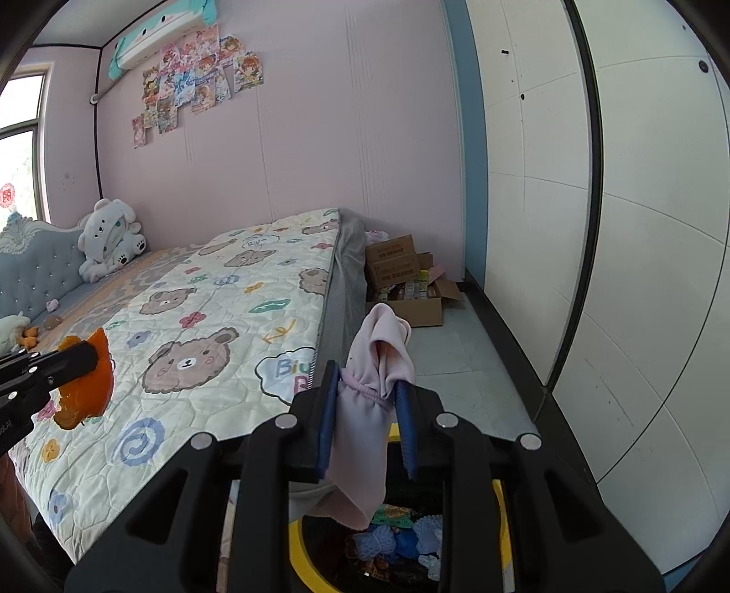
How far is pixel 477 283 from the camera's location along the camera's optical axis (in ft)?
5.01

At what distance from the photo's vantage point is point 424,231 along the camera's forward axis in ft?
5.58

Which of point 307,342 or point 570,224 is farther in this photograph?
point 570,224

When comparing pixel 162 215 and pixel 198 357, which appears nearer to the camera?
pixel 198 357

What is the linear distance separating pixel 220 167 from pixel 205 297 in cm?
124.8

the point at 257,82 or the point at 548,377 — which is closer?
the point at 548,377

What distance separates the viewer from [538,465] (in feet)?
0.17

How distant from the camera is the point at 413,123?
54.86 inches

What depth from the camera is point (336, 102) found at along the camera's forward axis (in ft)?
4.43

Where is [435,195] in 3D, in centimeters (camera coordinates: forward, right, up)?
(158.9, 41.5, 61.3)

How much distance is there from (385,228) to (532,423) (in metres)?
1.35

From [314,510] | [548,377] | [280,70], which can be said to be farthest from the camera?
[280,70]

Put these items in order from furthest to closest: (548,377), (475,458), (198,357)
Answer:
(548,377) > (198,357) > (475,458)

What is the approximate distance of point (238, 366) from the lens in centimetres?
45.7

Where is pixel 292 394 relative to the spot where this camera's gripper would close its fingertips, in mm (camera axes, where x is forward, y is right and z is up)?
(264, -114, -111)

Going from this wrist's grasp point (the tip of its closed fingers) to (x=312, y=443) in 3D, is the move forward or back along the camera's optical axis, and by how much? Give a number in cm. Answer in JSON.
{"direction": "back", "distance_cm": 5.6}

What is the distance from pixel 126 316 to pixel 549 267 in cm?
142.4

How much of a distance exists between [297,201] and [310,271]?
987mm

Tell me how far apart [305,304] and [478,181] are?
115.1 centimetres

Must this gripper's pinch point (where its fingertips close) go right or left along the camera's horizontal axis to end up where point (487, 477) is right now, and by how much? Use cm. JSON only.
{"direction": "right", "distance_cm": 2.8}

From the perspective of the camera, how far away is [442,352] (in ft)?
4.32

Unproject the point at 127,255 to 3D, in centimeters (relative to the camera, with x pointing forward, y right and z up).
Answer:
(159.7, -189.0, 31.9)

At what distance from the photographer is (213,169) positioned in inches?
60.61

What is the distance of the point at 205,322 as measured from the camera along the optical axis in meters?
0.62

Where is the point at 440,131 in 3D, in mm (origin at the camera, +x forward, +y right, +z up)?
(1403, 432, 969)

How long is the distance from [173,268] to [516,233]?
157.8 centimetres

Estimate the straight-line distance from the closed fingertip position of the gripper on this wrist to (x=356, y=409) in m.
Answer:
0.03
